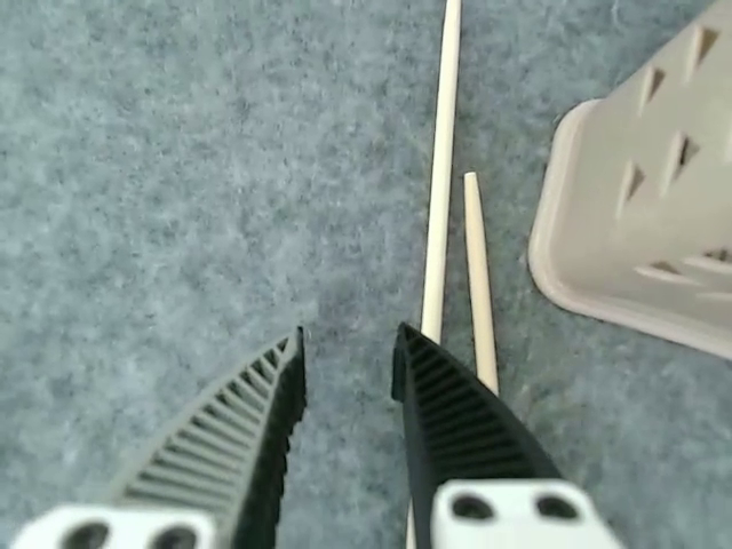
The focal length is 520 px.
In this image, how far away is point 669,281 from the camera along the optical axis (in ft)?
0.427

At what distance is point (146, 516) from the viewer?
0.072 m

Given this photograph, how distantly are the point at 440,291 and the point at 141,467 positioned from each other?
0.334 feet

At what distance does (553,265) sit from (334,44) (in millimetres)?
102

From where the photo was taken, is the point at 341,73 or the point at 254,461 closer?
the point at 254,461

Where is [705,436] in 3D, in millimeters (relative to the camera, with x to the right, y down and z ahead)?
(113, 54, 169)

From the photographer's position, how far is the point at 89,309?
155mm

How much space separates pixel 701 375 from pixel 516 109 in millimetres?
107

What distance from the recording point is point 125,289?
157mm

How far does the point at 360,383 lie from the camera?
0.159 meters

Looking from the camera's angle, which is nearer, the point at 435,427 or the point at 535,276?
the point at 435,427

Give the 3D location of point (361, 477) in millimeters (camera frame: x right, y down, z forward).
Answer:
(1, 62, 157)

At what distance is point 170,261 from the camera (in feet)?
0.519

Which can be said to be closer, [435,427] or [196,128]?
[435,427]

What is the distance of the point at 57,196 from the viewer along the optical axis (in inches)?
6.28

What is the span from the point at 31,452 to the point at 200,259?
0.073m

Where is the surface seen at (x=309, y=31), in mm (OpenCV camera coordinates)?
(-16, -79, 173)

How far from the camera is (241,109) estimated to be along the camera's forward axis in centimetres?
16.6

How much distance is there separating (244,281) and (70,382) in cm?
5.8

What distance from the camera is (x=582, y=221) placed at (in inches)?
6.00

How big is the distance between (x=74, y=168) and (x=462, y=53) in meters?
0.132
